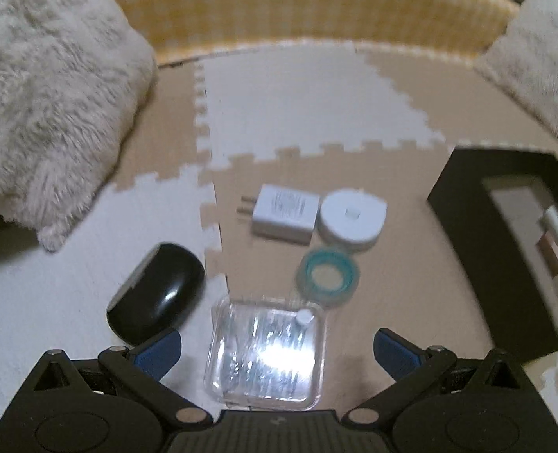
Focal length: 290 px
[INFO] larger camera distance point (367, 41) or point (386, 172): Point (367, 41)
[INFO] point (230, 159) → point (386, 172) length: 6.1 inches
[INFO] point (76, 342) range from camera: 6.9 inches
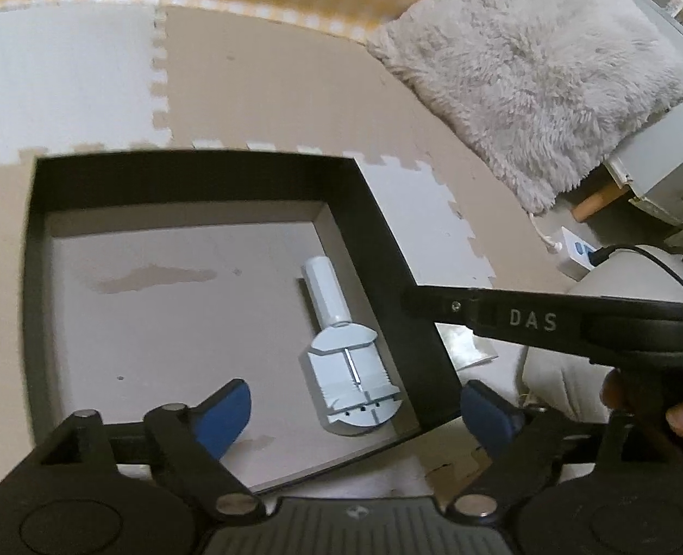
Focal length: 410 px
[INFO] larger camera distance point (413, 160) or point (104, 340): Point (413, 160)
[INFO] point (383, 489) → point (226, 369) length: 4.7 inches
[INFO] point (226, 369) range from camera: 8.7 inches
